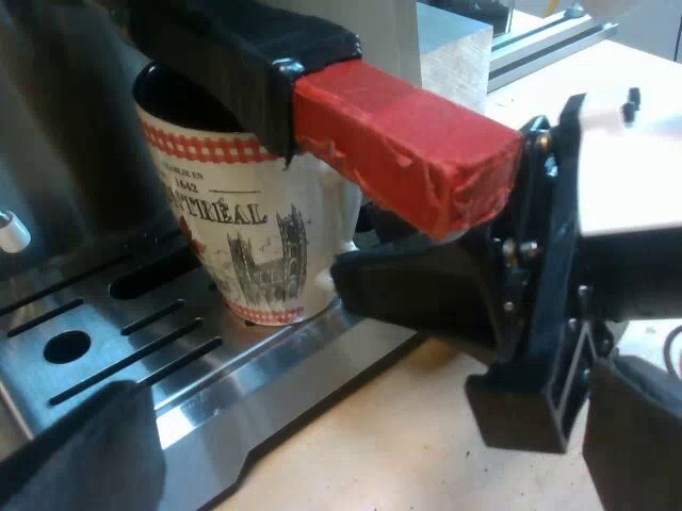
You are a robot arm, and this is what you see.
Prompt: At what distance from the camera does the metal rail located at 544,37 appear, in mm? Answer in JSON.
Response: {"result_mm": 563}

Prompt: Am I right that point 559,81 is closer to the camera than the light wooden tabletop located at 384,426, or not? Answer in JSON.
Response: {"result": false}

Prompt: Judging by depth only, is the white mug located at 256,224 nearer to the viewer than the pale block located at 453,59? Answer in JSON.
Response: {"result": true}

